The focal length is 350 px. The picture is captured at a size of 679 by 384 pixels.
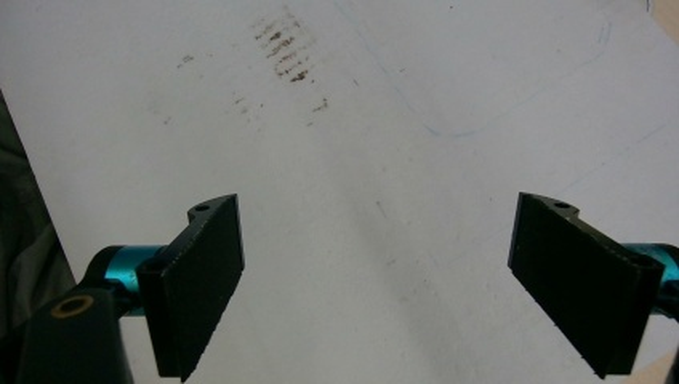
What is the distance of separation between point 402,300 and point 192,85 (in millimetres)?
247

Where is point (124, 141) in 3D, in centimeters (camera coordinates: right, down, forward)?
(-18.4, -4.3, 29.6)

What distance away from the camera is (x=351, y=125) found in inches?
11.04

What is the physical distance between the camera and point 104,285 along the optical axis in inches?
2.75

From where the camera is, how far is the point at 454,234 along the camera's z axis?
0.26m

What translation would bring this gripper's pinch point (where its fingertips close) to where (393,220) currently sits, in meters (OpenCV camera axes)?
(0.032, 0.015, 0.151)

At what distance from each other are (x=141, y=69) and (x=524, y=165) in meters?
0.33

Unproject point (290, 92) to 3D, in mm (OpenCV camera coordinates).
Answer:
(-40, -83, 290)

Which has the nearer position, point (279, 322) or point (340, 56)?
point (279, 322)

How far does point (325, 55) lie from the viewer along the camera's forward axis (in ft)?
0.96

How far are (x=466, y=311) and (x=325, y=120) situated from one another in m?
0.18

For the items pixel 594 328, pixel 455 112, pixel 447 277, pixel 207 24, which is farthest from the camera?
pixel 207 24

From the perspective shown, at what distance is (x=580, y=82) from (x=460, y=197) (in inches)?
5.29

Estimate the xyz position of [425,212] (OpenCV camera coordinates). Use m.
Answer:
(0.065, 0.015, 0.263)

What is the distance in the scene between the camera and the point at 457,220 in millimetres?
260

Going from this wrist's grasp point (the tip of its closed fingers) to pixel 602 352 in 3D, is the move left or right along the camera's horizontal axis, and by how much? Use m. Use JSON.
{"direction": "right", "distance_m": 0.044}

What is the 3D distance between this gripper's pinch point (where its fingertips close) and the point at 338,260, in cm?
15.5

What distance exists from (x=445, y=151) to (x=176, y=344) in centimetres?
24.2

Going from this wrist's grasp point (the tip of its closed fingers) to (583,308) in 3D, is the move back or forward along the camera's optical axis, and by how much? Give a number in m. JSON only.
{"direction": "back", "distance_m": 0.038}

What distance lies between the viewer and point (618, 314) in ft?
0.21

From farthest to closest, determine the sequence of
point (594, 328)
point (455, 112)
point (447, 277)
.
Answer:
point (455, 112), point (447, 277), point (594, 328)

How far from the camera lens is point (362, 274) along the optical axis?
25.8cm

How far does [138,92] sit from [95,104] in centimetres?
4.1

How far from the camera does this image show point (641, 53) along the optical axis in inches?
10.73

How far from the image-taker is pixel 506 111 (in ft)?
0.89

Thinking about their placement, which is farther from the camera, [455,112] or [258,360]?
[455,112]

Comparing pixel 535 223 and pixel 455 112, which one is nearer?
pixel 535 223
